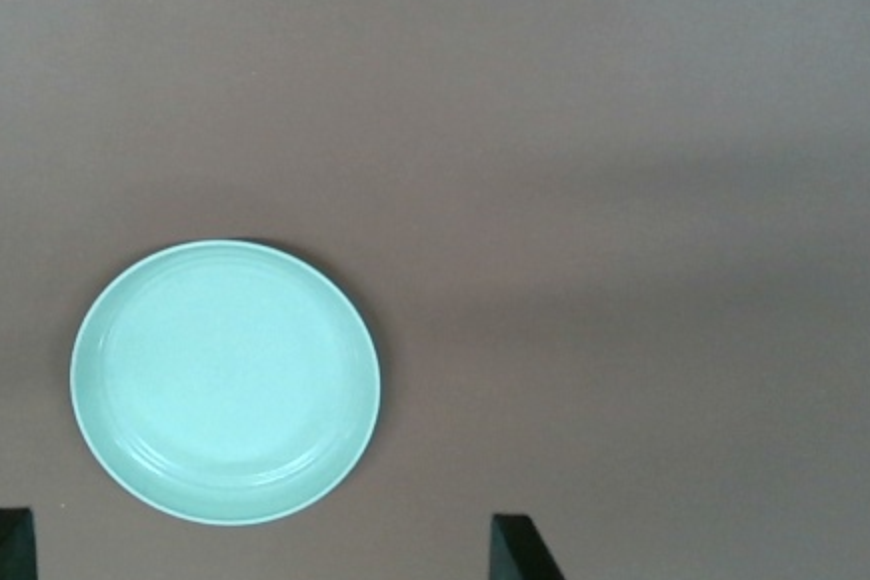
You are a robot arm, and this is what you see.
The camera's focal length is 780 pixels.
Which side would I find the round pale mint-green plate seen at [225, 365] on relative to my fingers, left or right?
Left
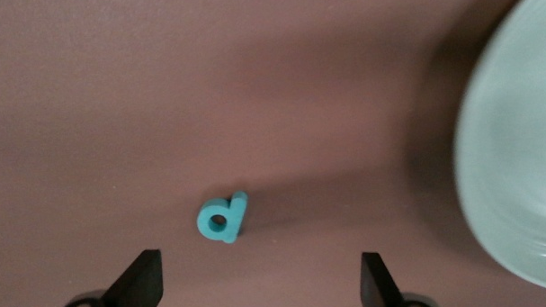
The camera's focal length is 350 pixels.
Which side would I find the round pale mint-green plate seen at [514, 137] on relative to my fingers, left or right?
Right
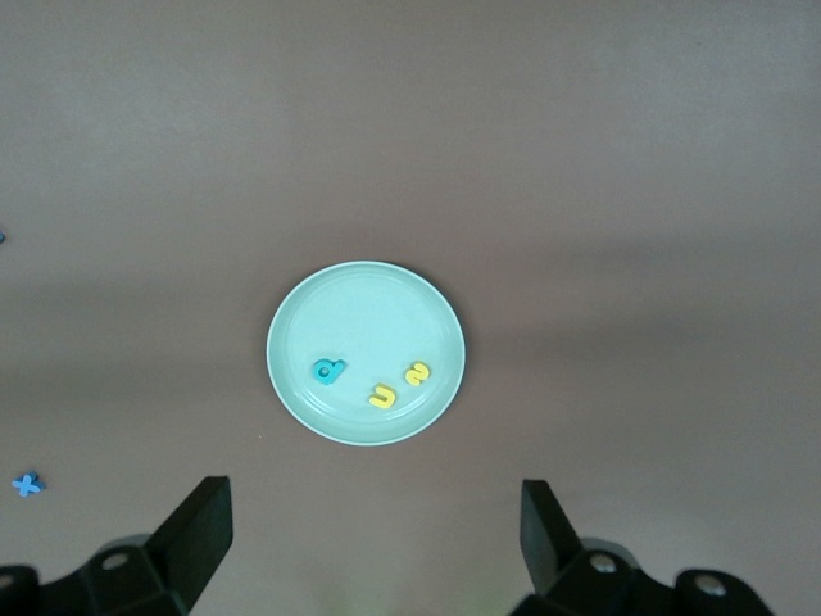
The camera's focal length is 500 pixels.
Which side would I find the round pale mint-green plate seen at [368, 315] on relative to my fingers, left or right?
Left
